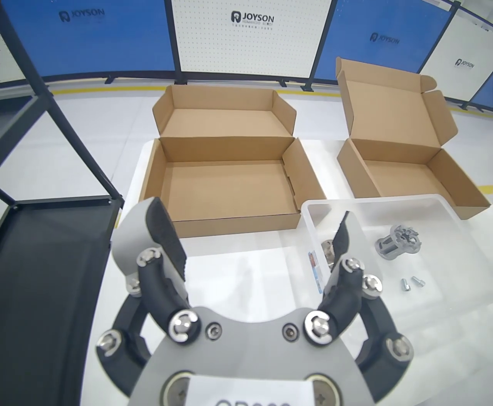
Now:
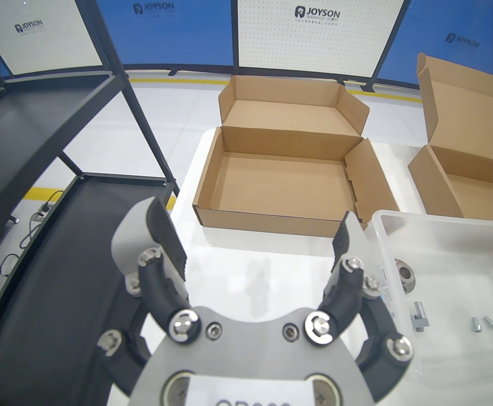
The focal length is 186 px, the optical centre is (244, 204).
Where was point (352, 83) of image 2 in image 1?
[293, 84]
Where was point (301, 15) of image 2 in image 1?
[237, 20]
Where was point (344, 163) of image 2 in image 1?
[282, 161]
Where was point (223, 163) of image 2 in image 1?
[167, 173]
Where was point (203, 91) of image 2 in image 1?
[145, 98]
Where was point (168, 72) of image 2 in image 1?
[105, 80]
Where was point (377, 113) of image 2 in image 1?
[316, 111]
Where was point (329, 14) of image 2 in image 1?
[264, 19]
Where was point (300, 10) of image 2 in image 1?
[236, 15]
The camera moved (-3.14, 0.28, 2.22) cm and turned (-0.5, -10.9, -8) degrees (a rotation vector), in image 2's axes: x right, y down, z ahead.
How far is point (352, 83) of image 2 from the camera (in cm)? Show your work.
Match in image 1: (293, 84)
Lens distortion: too large to triangulate
Estimated depth ≈ 187.1 cm
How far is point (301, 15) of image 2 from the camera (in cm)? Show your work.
Match in image 1: (237, 20)
Lens distortion: too large to triangulate
Estimated depth ≈ 124.6 cm
